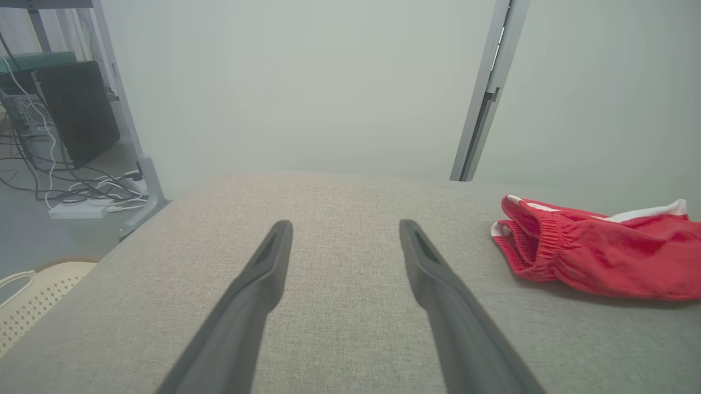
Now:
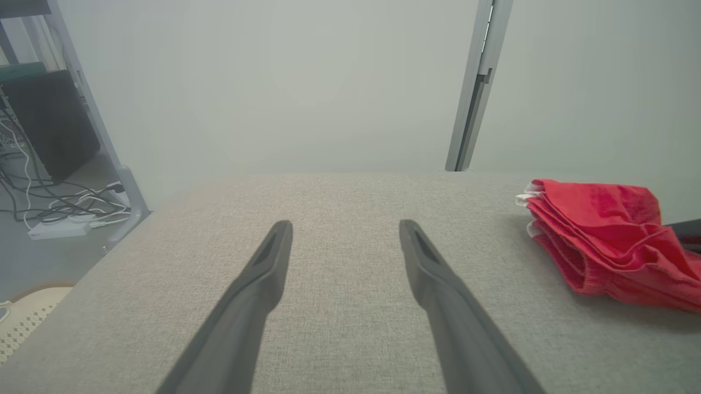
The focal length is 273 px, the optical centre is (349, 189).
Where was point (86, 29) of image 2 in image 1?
[125, 26]
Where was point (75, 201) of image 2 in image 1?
[95, 185]
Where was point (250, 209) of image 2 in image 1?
[267, 199]
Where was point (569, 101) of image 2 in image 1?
[572, 121]
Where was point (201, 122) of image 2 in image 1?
[222, 119]
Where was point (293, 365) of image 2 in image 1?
[302, 325]
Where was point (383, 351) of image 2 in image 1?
[378, 321]
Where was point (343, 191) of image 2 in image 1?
[352, 189]
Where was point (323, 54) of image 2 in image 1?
[341, 64]
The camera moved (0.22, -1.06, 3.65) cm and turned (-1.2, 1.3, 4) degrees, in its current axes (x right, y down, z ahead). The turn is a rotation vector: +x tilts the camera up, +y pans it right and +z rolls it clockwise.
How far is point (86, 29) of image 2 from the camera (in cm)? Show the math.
Same point in image 1: (125, 26)
Lens distortion: too large to triangulate
Estimated depth ≈ 52.0 cm
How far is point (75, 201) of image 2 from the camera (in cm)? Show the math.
Same point in image 1: (95, 185)
Lens distortion: too large to triangulate
Estimated depth ≈ 107.1 cm
